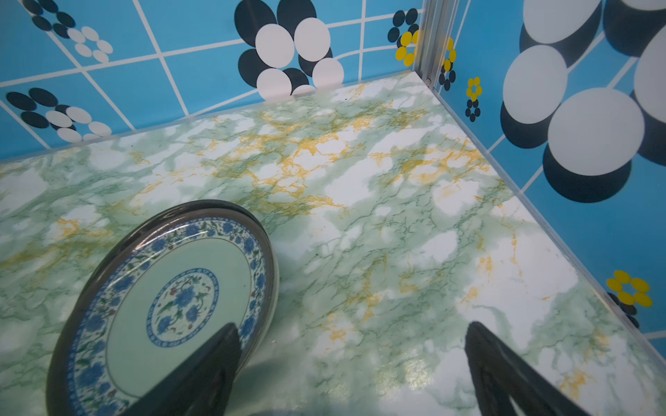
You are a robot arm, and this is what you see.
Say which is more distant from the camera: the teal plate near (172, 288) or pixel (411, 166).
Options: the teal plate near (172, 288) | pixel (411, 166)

pixel (411, 166)

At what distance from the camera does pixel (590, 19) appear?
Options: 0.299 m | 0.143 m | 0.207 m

0.207 m

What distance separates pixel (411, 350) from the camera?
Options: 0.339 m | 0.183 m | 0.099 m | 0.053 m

0.183 m

